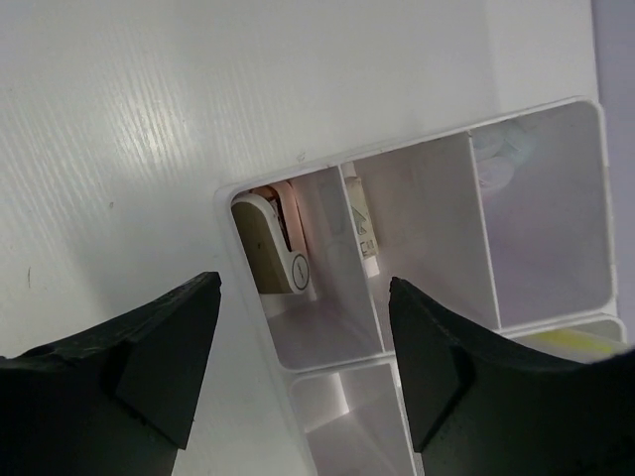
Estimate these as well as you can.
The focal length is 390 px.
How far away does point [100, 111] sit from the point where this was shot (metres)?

Its depth is about 0.209 metres.

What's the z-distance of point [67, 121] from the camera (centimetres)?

Maybe 20.4 centimetres.

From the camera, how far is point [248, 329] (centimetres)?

I'd estimate 25.5 centimetres.

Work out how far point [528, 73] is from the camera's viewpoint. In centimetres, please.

That's 31.1 centimetres.

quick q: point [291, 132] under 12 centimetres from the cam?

Nope.

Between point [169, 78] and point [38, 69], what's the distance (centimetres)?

approx 6.3 centimetres

